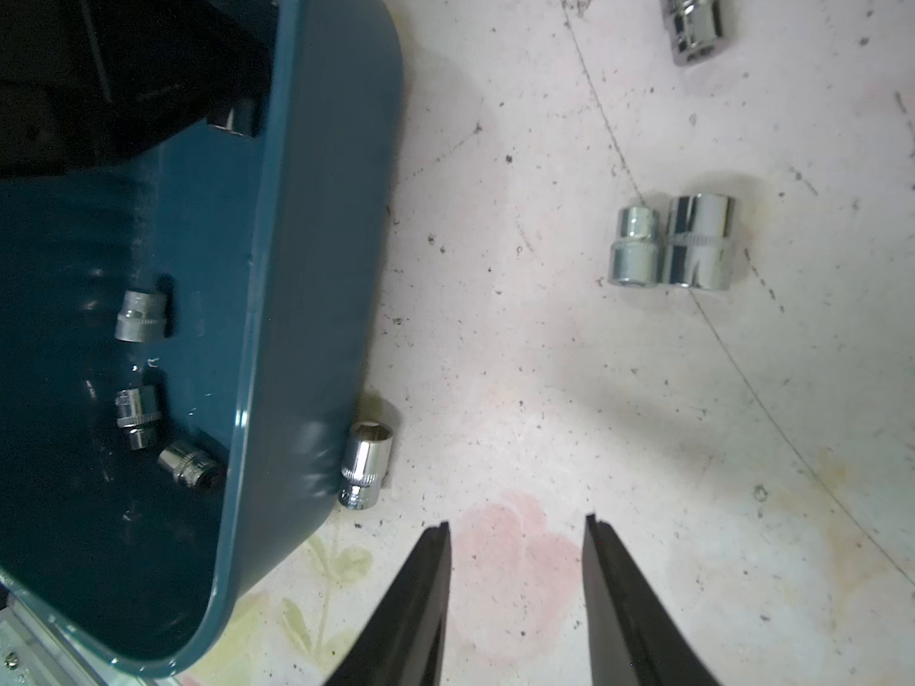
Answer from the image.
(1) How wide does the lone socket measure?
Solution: 1.8 cm.
